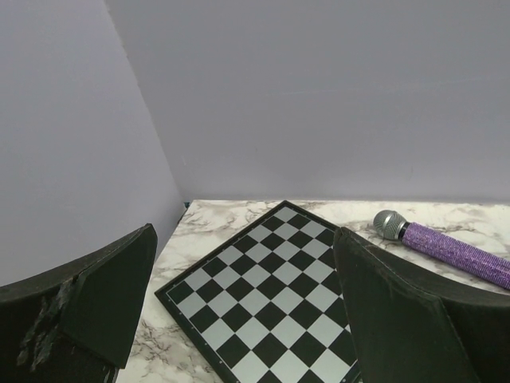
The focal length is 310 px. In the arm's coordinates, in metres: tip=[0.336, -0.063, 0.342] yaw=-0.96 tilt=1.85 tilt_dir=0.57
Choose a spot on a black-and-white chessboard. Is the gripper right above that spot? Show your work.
Black-and-white chessboard: at (263, 295)
Going straight down, the gripper lands: below the picture
Error right in the picture ≈ -0.025 m
Error up in the picture ≈ 0.202 m
Picture right, in the arm's axes = (cos(yaw), sin(yaw)) = (cos(-0.96), sin(-0.96)) = (0.574, -0.819)
Picture up, in the arm's axes = (-sin(yaw), cos(yaw)) = (0.819, 0.574)
Move = error right × picture right + error up × picture up = -0.025 × (0.574, -0.819) + 0.202 × (0.819, 0.574) = (0.151, 0.136) m
Target = tip + move = (0.336, -0.063) + (0.151, 0.136) = (0.487, 0.073) m
Distance to move = √(0.151² + 0.136²) = 0.203 m
Lined up (within 0.02 m)? 0.203 ≥ 0.02, so no
